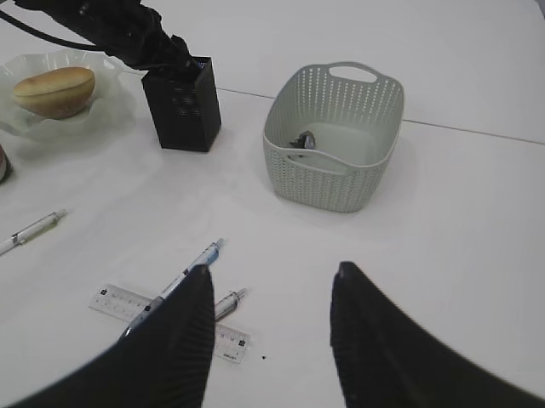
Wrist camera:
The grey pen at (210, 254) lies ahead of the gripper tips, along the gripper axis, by 294 millimeters.
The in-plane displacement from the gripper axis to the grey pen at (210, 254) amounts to 61 millimeters to the left and 187 millimeters down.
